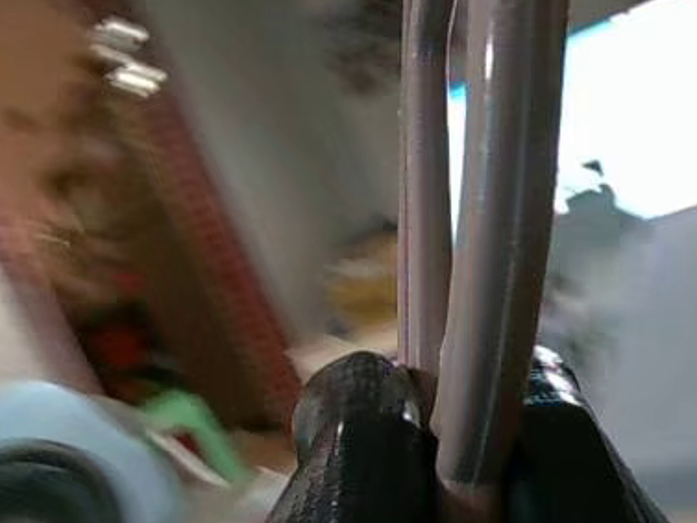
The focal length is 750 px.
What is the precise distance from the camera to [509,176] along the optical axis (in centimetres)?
6.2

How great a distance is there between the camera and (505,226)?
6.2 centimetres

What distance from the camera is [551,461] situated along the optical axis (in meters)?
0.07

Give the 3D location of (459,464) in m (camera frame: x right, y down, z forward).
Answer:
(0.010, 0.018, 0.066)

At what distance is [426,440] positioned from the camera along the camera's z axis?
71 millimetres

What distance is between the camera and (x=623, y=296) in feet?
2.69

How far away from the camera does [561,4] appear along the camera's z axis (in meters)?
0.07

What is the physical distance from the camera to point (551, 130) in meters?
0.06

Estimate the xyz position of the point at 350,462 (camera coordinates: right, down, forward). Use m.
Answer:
(0.000, 0.018, 0.065)

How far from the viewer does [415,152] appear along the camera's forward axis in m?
0.11

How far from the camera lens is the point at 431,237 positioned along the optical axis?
0.09 metres
